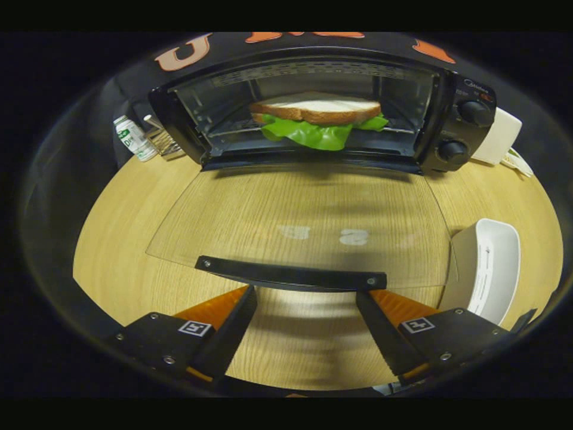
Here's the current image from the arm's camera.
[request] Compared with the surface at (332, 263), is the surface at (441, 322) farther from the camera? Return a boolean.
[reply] false
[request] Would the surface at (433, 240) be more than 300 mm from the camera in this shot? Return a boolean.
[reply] false
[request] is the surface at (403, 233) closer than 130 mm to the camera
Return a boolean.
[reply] false
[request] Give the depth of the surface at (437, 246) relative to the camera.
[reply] 164 mm
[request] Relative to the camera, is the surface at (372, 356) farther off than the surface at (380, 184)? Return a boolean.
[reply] false
